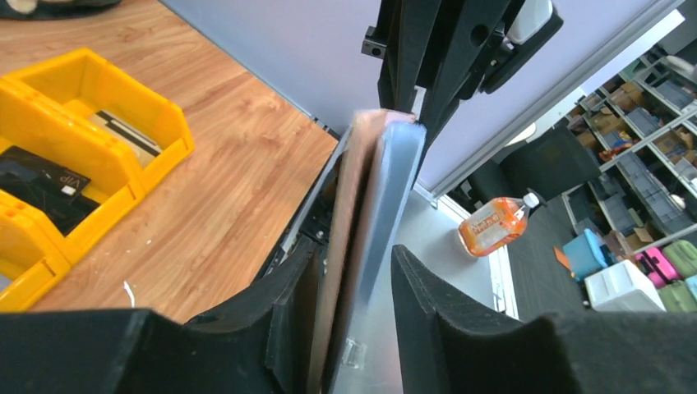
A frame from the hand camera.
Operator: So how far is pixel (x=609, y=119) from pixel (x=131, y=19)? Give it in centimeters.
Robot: 614.0
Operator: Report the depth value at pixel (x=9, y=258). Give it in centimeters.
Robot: 34.3
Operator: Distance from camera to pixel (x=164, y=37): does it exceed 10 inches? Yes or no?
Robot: yes
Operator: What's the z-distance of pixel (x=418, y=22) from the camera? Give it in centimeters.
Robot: 16.4
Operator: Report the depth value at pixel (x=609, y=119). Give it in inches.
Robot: 201.6
